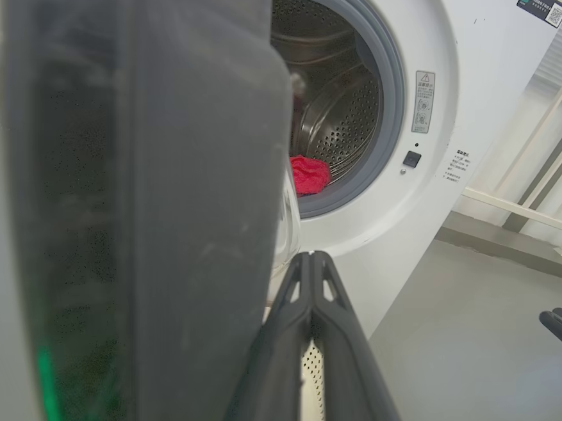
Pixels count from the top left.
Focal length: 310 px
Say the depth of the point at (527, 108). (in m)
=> 1.276 m.
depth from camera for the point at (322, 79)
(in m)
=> 0.745 m.
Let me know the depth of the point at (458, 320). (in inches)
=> 36.0 in.
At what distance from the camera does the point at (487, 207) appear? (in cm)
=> 156.8 cm.
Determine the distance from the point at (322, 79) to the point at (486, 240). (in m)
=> 1.156 m.
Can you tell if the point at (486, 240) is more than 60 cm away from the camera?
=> Yep.
